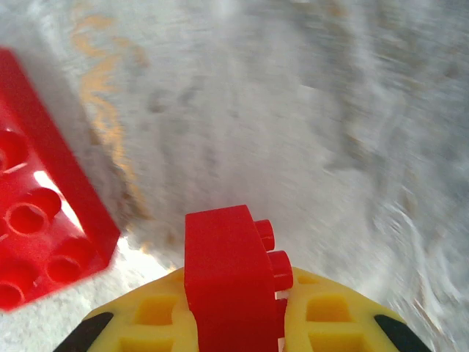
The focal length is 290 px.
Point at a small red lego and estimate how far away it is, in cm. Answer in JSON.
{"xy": [227, 282], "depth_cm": 6.3}
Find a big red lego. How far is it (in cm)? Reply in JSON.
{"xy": [37, 227], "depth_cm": 7.2}
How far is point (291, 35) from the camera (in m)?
0.089
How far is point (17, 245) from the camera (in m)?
0.074
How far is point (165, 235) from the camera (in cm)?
10.2
